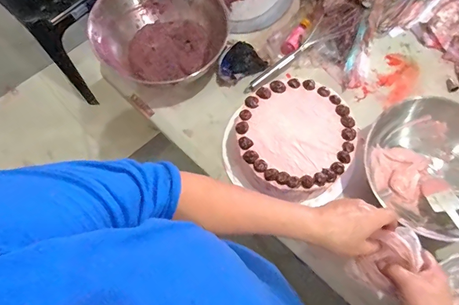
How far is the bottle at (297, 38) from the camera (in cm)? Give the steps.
Edge pixels: (309, 19), (284, 55)
Physical span ≈ 9.1 cm
Span in pixels = sqrt((309 - 284)^2 + (55 - 19)^2) = 44 px
Focal length ≈ 330 px
Depth = focal length * physical span / span in pixels = 330 * 9.1 / 44 = 68.2 cm
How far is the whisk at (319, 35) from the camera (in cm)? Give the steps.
Edge pixels: (244, 92), (362, 9)
Physical span ≈ 29.3 cm
Span in pixels = sqrt((362 - 244)^2 + (92 - 9)^2) = 144 px
Depth = focal length * physical span / span in pixels = 330 * 29.3 / 144 = 67.1 cm
